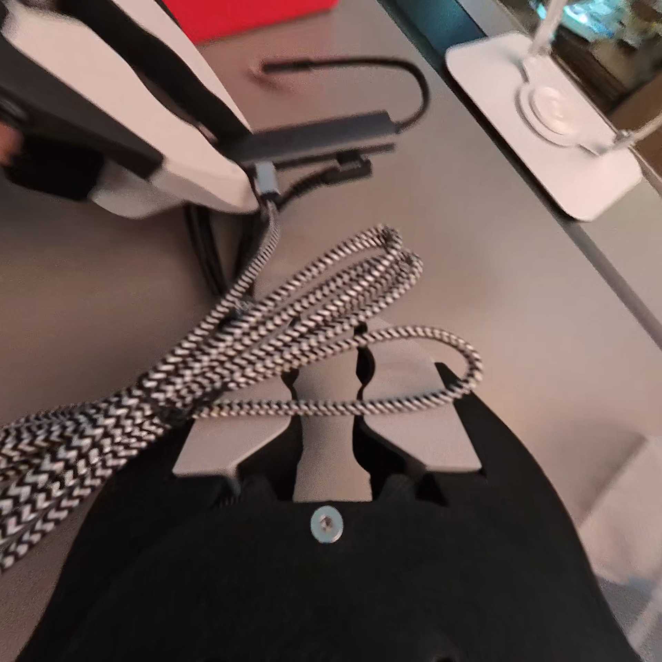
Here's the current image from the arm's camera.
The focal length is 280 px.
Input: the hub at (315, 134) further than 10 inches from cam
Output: no
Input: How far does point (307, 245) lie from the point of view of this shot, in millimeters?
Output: 189 millimeters
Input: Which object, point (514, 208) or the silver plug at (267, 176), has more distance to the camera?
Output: point (514, 208)
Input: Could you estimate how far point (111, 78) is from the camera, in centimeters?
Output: 9.0 centimeters
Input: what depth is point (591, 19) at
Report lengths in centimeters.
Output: 188.8 centimeters
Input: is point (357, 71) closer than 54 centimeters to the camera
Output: yes
